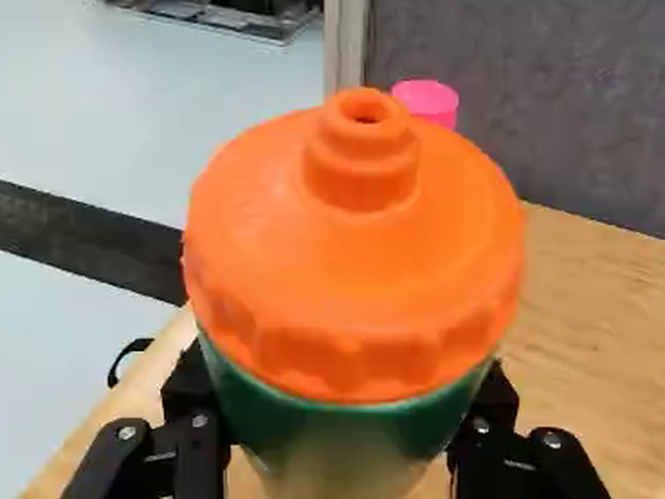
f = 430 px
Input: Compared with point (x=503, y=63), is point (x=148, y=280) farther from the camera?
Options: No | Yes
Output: Yes
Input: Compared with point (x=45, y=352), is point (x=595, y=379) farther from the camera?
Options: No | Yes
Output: No
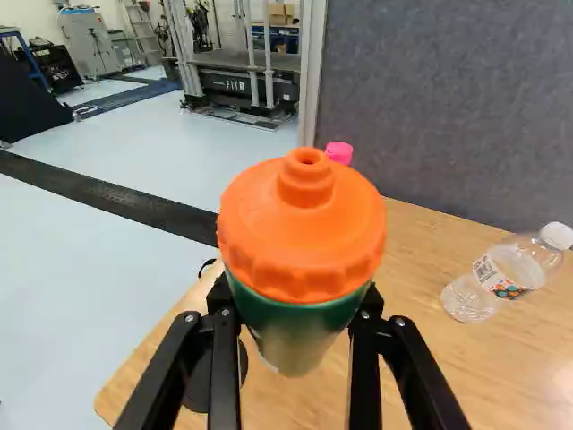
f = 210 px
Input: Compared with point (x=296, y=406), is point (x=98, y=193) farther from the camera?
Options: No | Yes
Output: Yes
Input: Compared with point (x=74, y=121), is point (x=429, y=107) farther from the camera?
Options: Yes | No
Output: No
